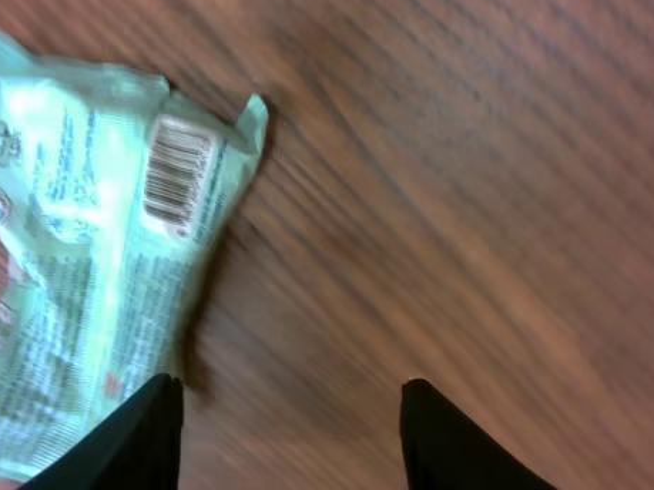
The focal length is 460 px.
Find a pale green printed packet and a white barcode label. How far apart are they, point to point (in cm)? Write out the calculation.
Pale green printed packet: pixel (111, 170), depth ≈ 11.7 cm
White barcode label: pixel (184, 146), depth ≈ 11.7 cm
Offset in the image plane ≈ 1.9 cm
Depth offset = 11.7 - 11.7 = 0.0 cm
Straight-line distance = √(offset in the image plane² + depth offset²) = √(1.9² + 0.0²) = 1.9 cm
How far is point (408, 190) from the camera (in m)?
0.139
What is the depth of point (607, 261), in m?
0.142
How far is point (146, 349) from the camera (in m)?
0.132
